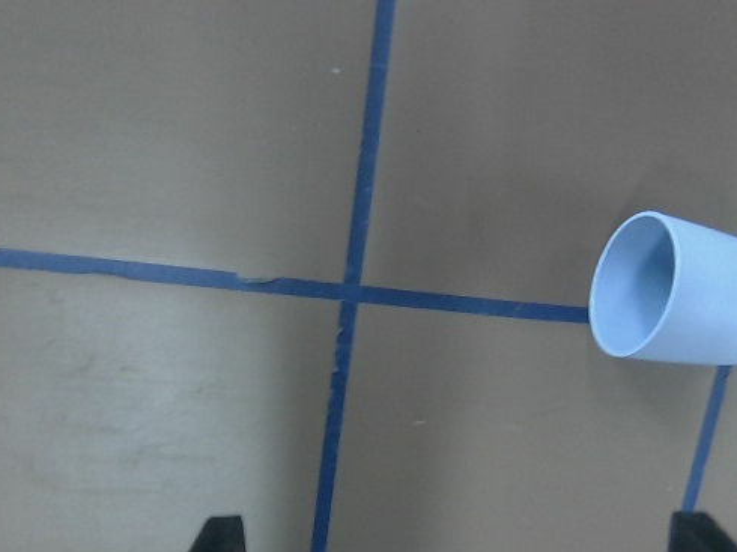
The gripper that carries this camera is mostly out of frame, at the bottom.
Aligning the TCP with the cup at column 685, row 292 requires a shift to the right.
